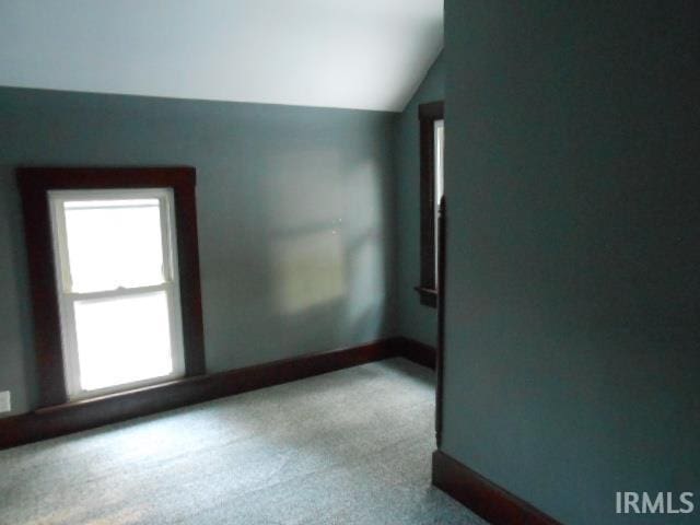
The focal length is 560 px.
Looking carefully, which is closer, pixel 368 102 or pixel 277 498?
pixel 277 498

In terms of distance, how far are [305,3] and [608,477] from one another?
8.49ft

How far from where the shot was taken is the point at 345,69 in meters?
3.57

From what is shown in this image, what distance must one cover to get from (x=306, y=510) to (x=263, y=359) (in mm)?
1535

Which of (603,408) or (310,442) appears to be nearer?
(603,408)

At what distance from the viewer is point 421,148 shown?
4.00 metres

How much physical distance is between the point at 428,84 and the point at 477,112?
179 cm

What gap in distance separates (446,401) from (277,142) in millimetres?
2063

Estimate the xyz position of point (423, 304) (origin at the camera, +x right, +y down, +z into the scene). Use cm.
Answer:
(55, 31, 418)

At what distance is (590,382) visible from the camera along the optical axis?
6.29ft

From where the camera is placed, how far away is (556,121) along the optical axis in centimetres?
196

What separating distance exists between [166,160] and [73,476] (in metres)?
1.76

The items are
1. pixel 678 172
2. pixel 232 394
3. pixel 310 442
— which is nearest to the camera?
pixel 678 172

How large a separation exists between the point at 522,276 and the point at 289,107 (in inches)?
85.7

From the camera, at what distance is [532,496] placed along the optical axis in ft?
7.10

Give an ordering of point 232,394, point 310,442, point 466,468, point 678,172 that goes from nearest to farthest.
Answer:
point 678,172, point 466,468, point 310,442, point 232,394

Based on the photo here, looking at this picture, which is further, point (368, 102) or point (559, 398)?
point (368, 102)

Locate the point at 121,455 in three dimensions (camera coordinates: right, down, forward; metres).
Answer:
(-1.18, 1.00, 2.92)

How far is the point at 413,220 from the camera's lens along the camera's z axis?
13.8ft

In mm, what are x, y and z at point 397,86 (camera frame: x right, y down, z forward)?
(330, -1218, 3918)

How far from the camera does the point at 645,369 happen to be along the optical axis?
1.75 metres

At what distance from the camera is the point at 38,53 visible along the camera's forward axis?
2.70 metres

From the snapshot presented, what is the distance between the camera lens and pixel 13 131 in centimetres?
289
